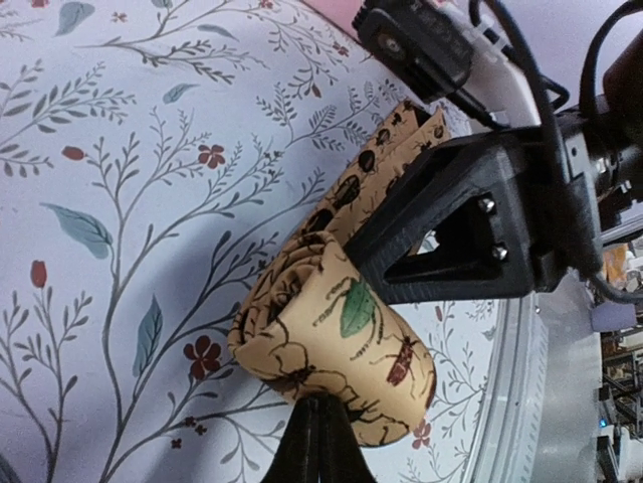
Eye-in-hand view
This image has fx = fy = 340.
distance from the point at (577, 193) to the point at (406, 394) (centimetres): 9.4
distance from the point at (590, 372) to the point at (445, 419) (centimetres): 52.9
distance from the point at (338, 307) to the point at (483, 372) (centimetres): 20.2
